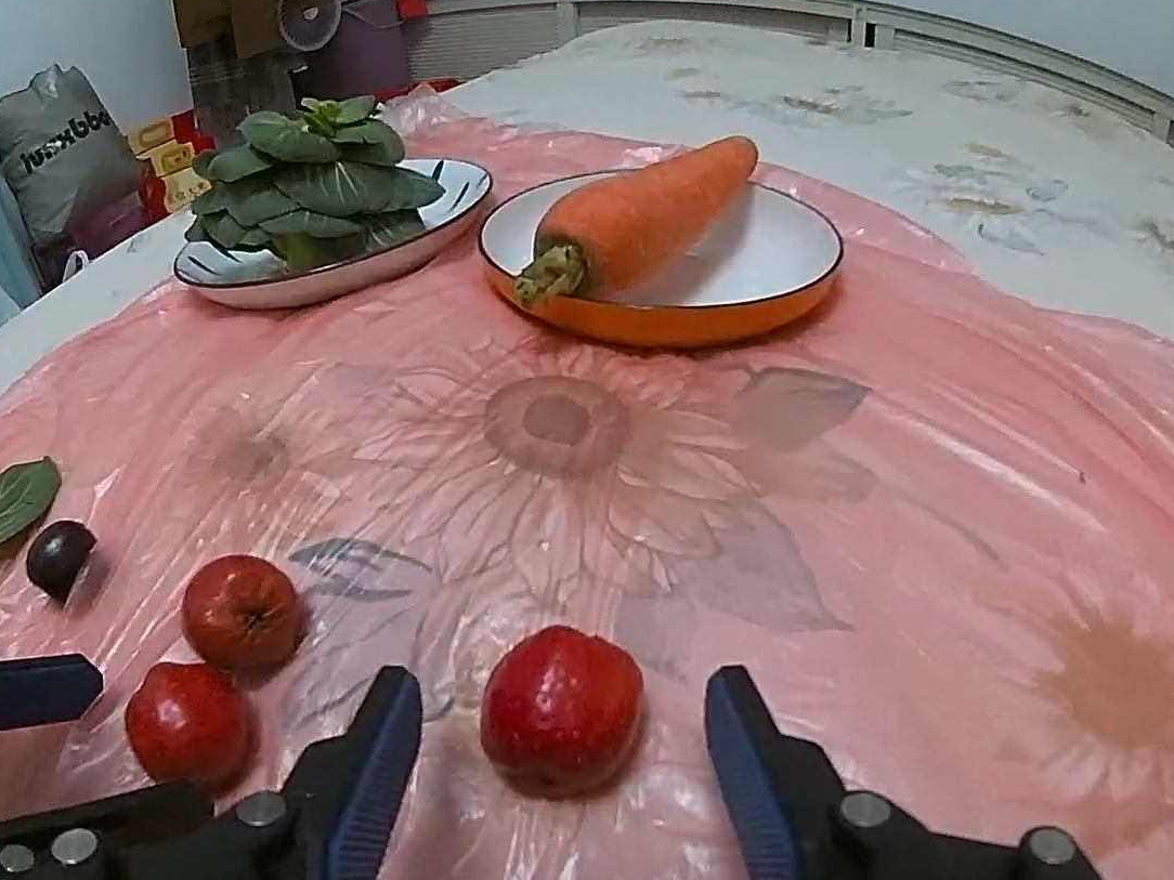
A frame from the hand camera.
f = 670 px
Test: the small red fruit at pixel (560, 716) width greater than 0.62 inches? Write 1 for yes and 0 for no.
1
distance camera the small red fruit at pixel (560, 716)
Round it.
12 centimetres
